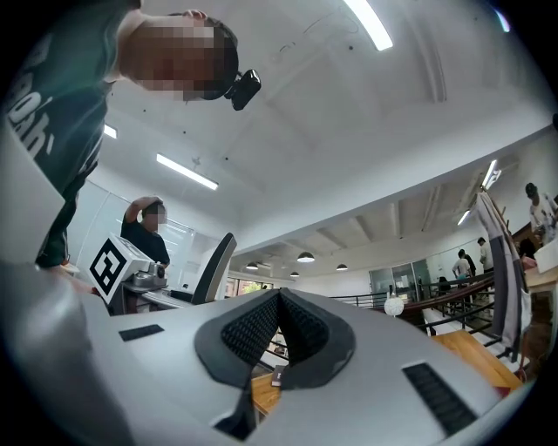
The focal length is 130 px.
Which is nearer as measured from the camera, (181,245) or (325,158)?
(325,158)

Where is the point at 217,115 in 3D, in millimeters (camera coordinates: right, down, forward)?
(-1136, -1944, 1856)

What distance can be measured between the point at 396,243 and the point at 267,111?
693.4 cm

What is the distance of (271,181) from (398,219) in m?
4.472

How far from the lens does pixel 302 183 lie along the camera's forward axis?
2.431 meters

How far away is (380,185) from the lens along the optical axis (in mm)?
1339

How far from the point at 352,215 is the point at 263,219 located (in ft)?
6.100

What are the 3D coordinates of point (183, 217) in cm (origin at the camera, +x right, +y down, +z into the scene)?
(-255.4, -14.1, 301.7)

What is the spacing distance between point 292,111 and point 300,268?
7356 millimetres

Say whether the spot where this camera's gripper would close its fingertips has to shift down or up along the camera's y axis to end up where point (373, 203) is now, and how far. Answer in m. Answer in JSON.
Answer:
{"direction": "up", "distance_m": 0.284}

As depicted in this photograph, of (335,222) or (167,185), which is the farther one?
(167,185)

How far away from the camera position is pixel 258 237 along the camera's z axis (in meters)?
2.805

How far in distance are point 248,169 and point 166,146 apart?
2.101 metres

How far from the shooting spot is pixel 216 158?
2.614 m

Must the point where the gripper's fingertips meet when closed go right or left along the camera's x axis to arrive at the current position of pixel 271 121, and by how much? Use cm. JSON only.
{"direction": "left", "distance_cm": 15.0}

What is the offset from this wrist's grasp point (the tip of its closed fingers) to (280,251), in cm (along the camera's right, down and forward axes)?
(0.3, 143.5, 660.5)

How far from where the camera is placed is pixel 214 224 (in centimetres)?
342.8

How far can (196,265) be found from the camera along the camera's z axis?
4.766 meters

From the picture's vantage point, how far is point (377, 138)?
1.549m

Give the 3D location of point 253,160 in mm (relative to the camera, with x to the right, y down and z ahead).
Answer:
(-604, -1383, 2743)

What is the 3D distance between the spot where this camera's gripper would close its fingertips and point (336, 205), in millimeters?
1807

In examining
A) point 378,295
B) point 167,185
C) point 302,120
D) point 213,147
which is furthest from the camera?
point 378,295

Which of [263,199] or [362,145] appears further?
[263,199]

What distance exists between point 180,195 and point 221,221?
1.424 meters

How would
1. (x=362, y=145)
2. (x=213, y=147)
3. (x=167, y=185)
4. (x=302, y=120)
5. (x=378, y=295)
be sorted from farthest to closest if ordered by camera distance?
(x=378, y=295)
(x=167, y=185)
(x=213, y=147)
(x=302, y=120)
(x=362, y=145)

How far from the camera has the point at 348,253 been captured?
615.9cm

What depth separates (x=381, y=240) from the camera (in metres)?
5.350
